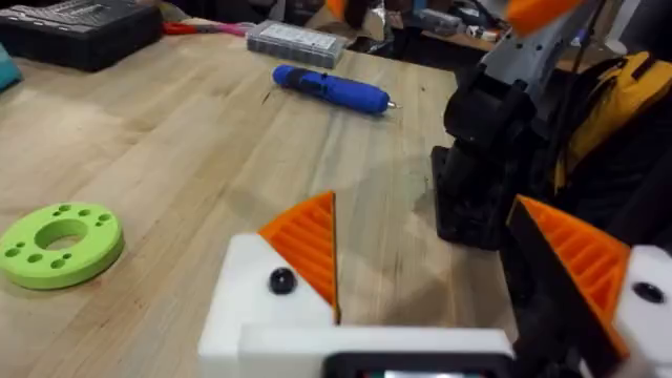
Not the pixel distance, the real one: how far is the grey parts box near (x=297, y=42) from the spot near (x=97, y=250), in centimeters? Reply in plain English.
Answer:
The 3D distance between the grey parts box near (x=297, y=42) and the spot near (x=97, y=250) comes to 60.0 cm.
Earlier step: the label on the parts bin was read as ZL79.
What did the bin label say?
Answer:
ZL79
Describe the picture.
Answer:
A gripper with orange ribbed fingers is over a wooden workbench with a blue screwdriver, a lime green disc with holes and some cases on it.
Depth comparison between the spot near (x=97, y=250) and the screwdriver near (x=331, y=89): which is farther? Reply in plain English.
Answer:
When the spot near (x=97, y=250) and the screwdriver near (x=331, y=89) are compared by camera distance, the farther is the screwdriver.
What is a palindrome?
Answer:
A palindrome is a word or phrase that reads the same forwards and backwards.
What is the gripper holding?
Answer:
nothing
How much larger is the depth of pixel (x=368, y=45) than that of pixel (x=424, y=213), in centimeters? Reply in plain English.
Answer:
The distance from the camera to pixel (x=368, y=45) exceeds that to pixel (x=424, y=213) by 115.3 cm.
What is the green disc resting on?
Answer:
the wooden tabletop
